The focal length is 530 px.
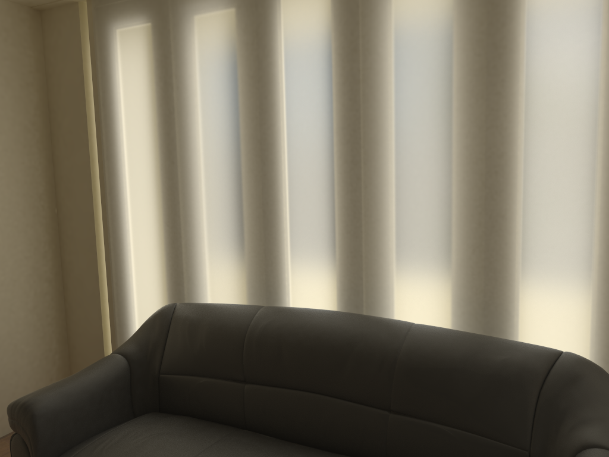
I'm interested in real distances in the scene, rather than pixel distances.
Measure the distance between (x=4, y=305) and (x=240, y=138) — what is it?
71.0 inches

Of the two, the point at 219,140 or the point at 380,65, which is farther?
the point at 219,140

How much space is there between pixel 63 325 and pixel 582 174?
3.21 metres

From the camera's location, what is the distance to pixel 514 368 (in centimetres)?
191

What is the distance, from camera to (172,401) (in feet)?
8.37

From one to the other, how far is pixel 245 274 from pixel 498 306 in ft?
4.19

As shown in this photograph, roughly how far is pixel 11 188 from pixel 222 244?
1.42 metres

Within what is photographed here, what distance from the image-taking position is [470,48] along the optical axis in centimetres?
216

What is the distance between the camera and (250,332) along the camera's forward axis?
2.38m

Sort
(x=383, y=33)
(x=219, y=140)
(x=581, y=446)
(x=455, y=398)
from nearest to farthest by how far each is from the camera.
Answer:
(x=581, y=446)
(x=455, y=398)
(x=383, y=33)
(x=219, y=140)

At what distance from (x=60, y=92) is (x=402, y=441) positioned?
2.86 m

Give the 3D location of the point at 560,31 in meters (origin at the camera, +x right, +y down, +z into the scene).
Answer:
(0.97, -0.75, 2.00)

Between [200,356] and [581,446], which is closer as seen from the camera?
[581,446]

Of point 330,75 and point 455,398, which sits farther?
point 330,75

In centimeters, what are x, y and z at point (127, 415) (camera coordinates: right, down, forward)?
(-85, 90, 254)

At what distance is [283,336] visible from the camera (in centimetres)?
230

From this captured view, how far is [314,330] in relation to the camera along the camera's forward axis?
226 cm

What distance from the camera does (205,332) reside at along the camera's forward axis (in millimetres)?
2489

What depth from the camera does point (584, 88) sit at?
1986 millimetres

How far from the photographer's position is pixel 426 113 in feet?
7.45

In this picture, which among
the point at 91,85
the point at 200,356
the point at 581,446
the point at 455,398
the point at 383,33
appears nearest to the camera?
the point at 581,446

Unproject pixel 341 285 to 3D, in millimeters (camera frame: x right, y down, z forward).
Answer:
(177, 275, 2555)

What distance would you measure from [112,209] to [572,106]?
253 cm
